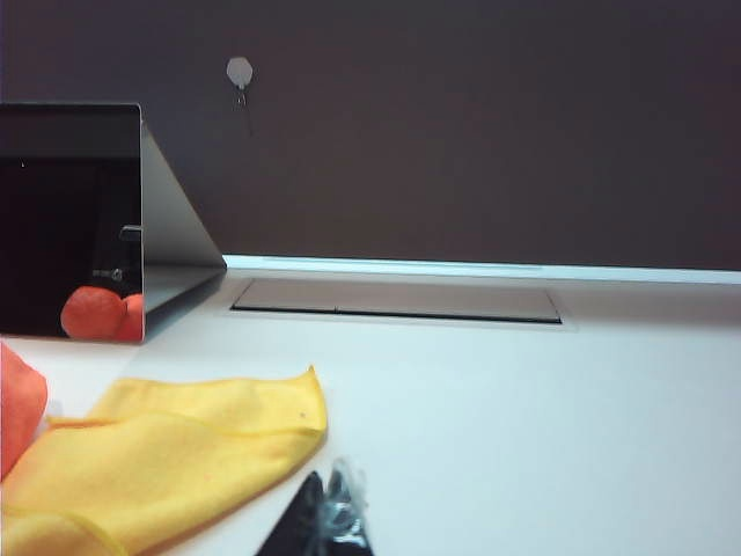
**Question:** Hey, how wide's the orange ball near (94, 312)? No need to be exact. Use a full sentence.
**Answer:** In reality, the orange ball near (94, 312) is 7 cm wide.

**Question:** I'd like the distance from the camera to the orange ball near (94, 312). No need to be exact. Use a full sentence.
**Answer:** Measured from the camera, the orange ball near (94, 312) is 53 cm away.

